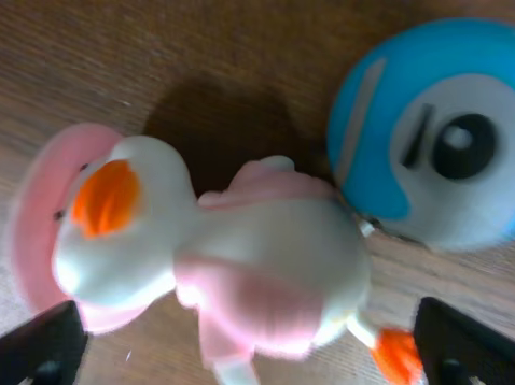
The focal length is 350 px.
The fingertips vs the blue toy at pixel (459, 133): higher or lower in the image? Lower
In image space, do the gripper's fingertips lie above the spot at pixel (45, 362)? Yes
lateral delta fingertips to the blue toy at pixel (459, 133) Right 1.7 in
